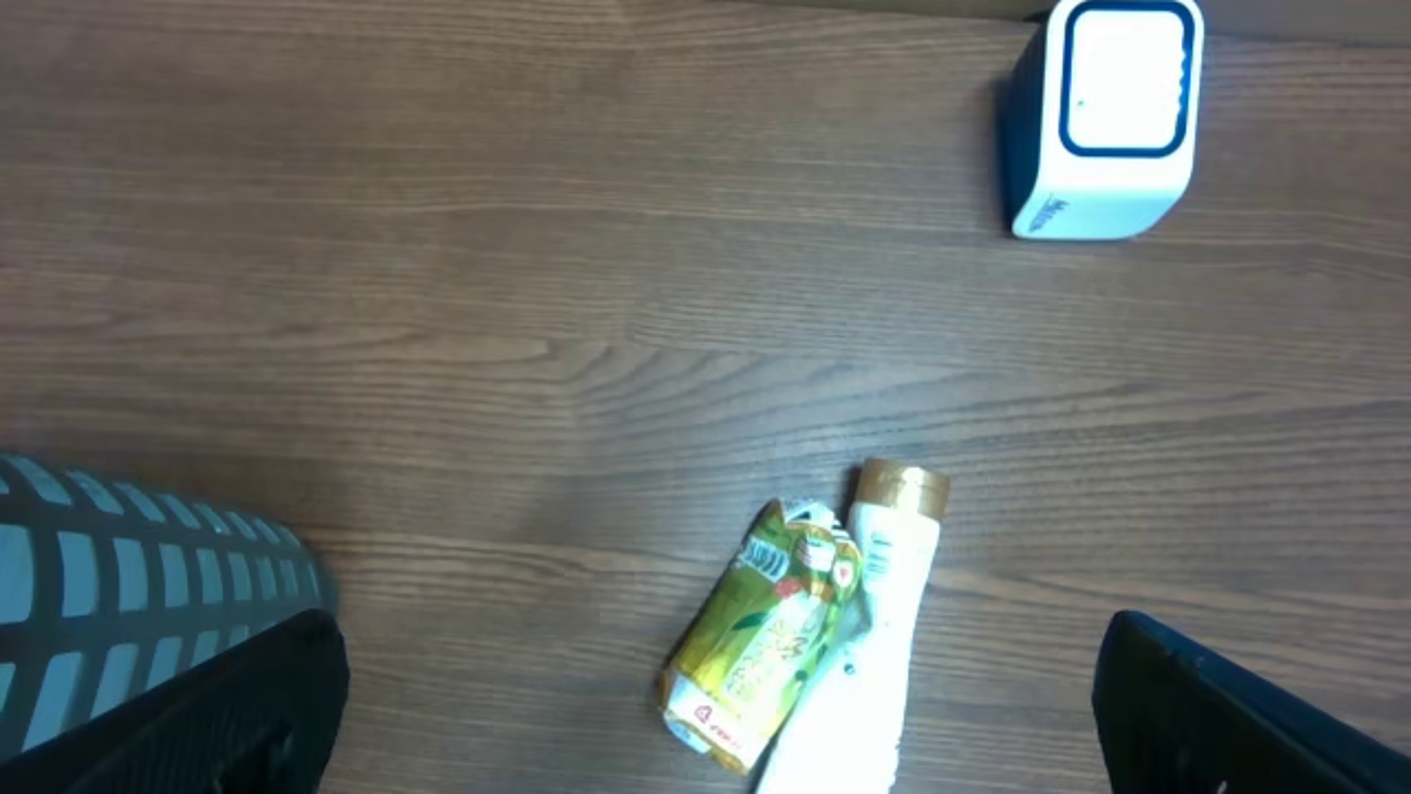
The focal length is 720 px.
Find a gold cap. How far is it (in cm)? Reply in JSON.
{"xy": [898, 486], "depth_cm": 37.7}
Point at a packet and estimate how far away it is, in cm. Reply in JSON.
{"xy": [746, 660], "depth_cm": 36.0}
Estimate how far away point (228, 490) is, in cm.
41.9
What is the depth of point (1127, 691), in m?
0.080
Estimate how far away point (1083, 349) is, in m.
0.445
